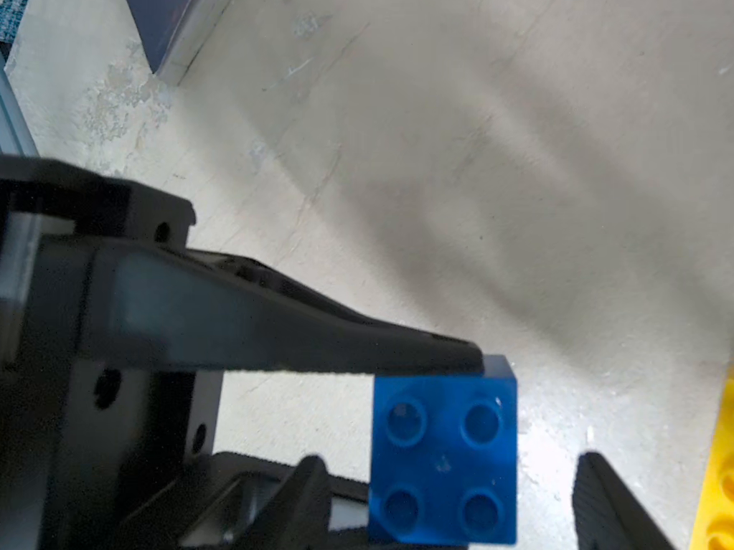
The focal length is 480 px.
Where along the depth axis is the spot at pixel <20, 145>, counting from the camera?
~497 mm
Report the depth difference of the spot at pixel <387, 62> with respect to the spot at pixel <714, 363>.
~80 mm
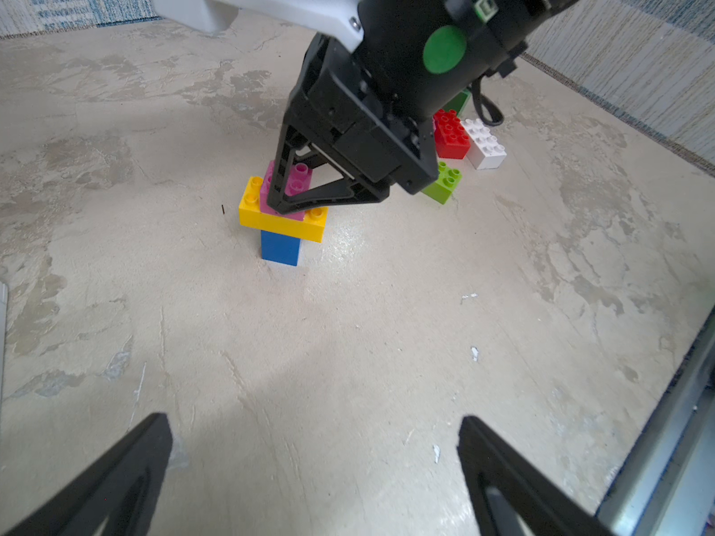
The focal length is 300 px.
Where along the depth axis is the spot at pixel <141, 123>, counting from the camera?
~293 mm
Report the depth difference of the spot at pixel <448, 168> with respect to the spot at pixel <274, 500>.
~166 mm
